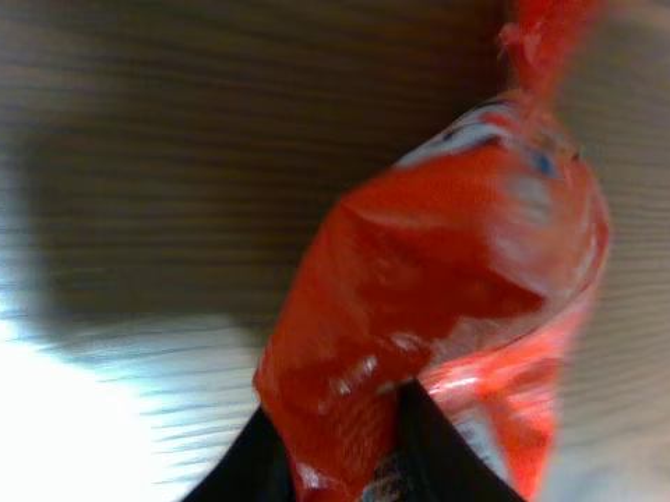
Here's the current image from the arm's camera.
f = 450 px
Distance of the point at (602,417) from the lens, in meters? 0.21 meters.
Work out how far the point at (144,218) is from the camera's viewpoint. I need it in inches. 4 inches.
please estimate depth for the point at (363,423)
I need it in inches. 3 inches.
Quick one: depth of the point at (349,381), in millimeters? 79 millimeters.
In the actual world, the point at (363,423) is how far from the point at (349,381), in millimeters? 7 millimeters.
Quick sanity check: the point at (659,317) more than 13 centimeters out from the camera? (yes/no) Yes.
